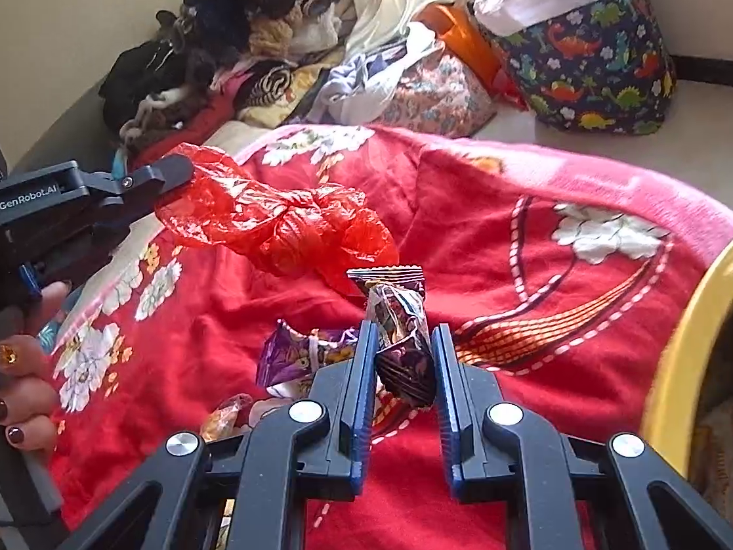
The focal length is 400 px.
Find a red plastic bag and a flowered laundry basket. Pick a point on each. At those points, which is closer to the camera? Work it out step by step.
Red plastic bag: at (289, 232), depth ≈ 19.1 cm
Flowered laundry basket: at (595, 66), depth ≈ 91.3 cm
Comparison: 19.1 < 91.3
Closer to the camera: red plastic bag
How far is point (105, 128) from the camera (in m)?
1.620
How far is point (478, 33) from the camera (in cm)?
152.2
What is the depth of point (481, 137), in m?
1.419
